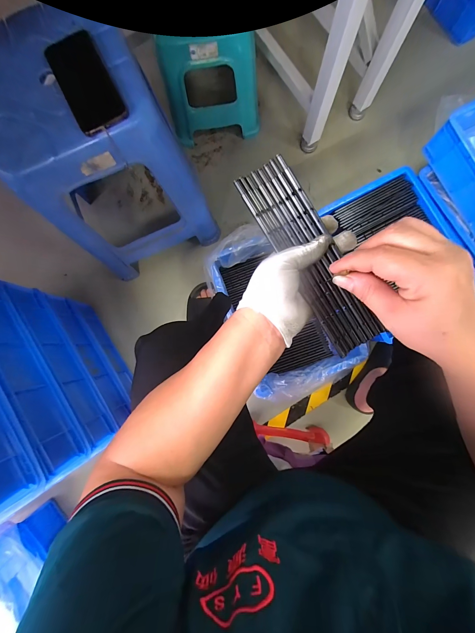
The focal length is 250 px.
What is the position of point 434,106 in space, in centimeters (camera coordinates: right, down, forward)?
(61.1, -65.0, 77.6)

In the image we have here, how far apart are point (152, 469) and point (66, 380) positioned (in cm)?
39.7

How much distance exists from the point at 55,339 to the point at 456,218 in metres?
1.057

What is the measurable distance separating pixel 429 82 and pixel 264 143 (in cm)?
89.8

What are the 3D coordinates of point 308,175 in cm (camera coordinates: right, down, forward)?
(22.9, -45.5, 81.2)

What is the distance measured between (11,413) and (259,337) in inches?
16.15

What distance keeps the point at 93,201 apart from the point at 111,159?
18.33 inches

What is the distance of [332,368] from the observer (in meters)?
0.649

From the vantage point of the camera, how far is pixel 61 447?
426mm

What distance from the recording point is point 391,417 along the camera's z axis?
418mm

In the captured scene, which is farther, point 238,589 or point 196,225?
point 196,225

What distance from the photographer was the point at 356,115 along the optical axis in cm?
84.7

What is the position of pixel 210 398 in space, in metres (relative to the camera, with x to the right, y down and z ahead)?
(-0.024, 0.076, 0.235)

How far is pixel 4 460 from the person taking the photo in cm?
34.2

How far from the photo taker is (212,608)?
15.8 cm

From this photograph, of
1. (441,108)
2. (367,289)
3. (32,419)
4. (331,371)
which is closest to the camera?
(367,289)

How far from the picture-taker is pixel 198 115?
2.445 ft

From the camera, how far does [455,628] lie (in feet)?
0.480

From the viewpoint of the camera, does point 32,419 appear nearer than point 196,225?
Yes

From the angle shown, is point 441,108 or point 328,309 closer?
point 328,309

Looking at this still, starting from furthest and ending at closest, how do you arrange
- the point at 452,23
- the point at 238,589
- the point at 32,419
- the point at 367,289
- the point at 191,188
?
the point at 452,23 → the point at 191,188 → the point at 32,419 → the point at 367,289 → the point at 238,589

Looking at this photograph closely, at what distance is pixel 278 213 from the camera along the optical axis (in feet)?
0.912

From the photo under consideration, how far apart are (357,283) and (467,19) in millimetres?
1300
